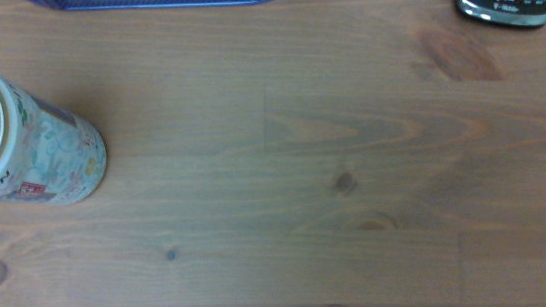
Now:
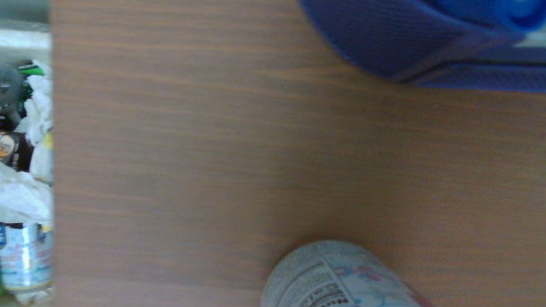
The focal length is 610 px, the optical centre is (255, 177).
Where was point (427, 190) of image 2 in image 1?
[84, 79]
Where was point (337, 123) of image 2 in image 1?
[22, 40]
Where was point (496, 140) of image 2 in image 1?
[127, 43]
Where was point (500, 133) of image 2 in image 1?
[129, 38]
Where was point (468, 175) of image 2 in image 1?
[111, 66]
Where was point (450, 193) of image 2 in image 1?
[100, 79]
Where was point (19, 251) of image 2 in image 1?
out of view
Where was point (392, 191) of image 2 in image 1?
[62, 81]
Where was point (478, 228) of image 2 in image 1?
[120, 101]
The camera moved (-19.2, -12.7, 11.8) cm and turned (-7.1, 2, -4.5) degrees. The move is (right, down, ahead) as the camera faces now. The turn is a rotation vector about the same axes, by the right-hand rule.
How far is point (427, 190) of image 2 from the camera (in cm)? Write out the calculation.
Match in image 1: (84, 79)
Lens distortion: small
Corrected for the turn = (84, 79) rotated by (7.1, -2, 4.5) degrees = (67, -17)
Shift in x = 67 - 427 = -360 px
Pixels from centre = 67 - 255 = -188 px
Depth = (focal length · move right - pixels from centre · move ahead) / shift = (610 · (-19.2) - (-188) · 11.8) / (-360) = (-11712 - (-2218.4)) / (-360) = -9493.6 / (-360) = 26.4 cm
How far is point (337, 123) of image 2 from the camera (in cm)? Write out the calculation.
Match in image 1: (22, 40)
Lens distortion: small
Corrected for the turn = (22, 40) rotated by (7.1, -2, 4.5) degrees = (3, -65)
Shift in x = 3 - 337 = -334 px
Pixels from centre = 3 - 255 = -252 px
Depth = (focal length · move right - pixels from centre · move ahead) / shift = (610 · (-19.2) - (-252) · 11.8) / (-334) = (-11712 - (-2973.6)) / (-334) = -8738.4 / (-334) = 26.2 cm
